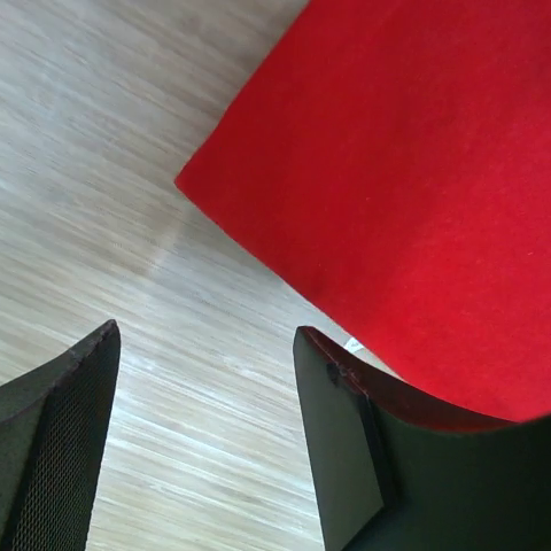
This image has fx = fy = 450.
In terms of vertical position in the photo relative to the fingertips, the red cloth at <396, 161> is further up.
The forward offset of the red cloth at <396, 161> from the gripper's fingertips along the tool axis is 0.039 metres.
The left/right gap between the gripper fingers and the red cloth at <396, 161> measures 0.060 metres right.
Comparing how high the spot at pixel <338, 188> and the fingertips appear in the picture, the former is higher.
